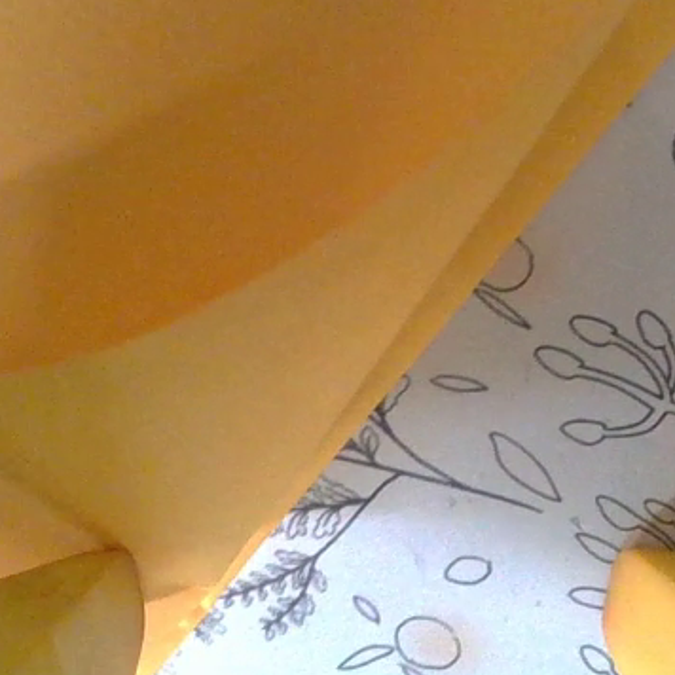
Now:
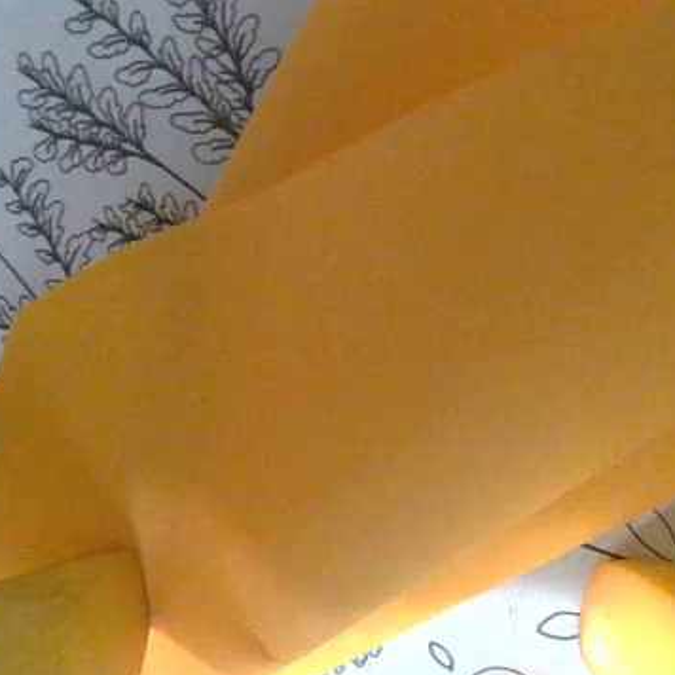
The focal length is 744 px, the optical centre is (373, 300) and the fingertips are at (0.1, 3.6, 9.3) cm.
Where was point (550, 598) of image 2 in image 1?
[449, 543]
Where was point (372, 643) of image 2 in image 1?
[304, 602]
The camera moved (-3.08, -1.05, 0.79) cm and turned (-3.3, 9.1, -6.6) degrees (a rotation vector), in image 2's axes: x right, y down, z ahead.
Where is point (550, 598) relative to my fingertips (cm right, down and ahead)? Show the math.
In image 1: (449, 543)
Lens distortion: small
Corrected for the turn = (449, 543) rotated by (3.3, -9.1, 6.6) degrees = (305, 496)
Disparity in x = 305 - 550 = -245 px
Pixels from centre = 305 - 373 = -68 px
Depth = (focal length · move right - pixels from centre · move ahead) / disparity = (744 · (-3.08) - (-68) · 0.79) / (-245) = (-2291.52 - (-53.72)) / (-245) = -2237.8 / (-245) = 9.1 cm
Right of the camera = (x - centre x) · depth / focal length = (550 - 373) · 9.1 / 744 = 2.2 cm
Down from the camera = (y - centre y) · depth / focal length = (598 - 300) · 9.1 / 744 = 3.6 cm
From the fingertips = (right, down, depth) - fingertips = (2.2, 3.6, 9.1) - (0.1, 3.6, 9.3) = (2.1, 0.0, -0.2) cm
Between the fingers? maybe
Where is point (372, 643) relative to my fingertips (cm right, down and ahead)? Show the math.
In image 1: (304, 602)
Lens distortion: small
Corrected for the turn = (304, 602) rotated by (3.3, -9.1, 6.6) degrees = (152, 545)
Disparity in x = 152 - 372 = -220 px
Pixels from centre = 152 - 373 = -221 px
Depth = (focal length · move right - pixels from centre · move ahead) / disparity = (744 · (-3.08) - (-221) · 0.79) / (-220) = (-2291.52 - (-174.59)) / (-220) = -2116.93 / (-220) = 9.6 cm
Right of the camera = (x - centre x) · depth / focal length = (372 - 373) · 9.6 / 744 = 0.0 cm
Down from the camera = (y - centre y) · depth / focal length = (643 - 300) · 9.6 / 744 = 4.4 cm
From the fingertips = (right, down, depth) - fingertips = (0.0, 4.4, 9.6) - (0.1, 3.6, 9.3) = (-0.1, 0.8, 0.3) cm
Between the fingers? yes
